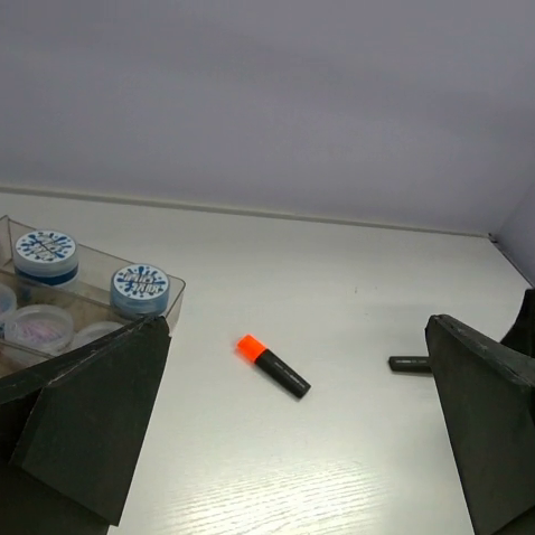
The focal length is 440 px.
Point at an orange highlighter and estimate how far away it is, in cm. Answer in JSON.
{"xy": [251, 347], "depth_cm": 55.3}
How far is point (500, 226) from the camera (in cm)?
109.0
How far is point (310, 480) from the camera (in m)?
0.460
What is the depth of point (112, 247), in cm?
62.4
